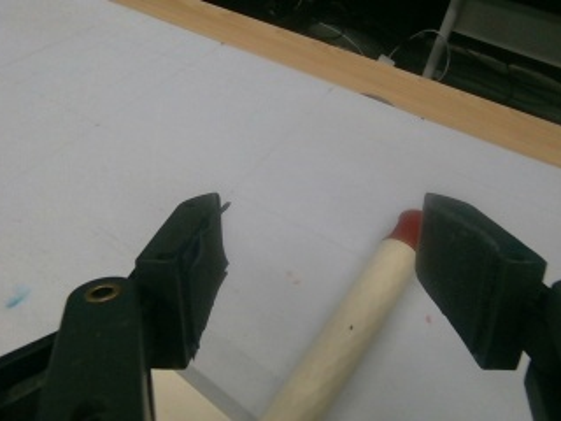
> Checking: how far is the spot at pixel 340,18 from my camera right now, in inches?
70.4 in
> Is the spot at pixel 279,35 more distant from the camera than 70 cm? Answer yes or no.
no
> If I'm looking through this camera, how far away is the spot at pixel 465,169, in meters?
0.270 m
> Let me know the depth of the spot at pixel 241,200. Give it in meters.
0.241 m
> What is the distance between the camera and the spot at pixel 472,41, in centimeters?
144.2 cm
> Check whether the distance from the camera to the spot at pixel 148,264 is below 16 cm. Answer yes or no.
yes
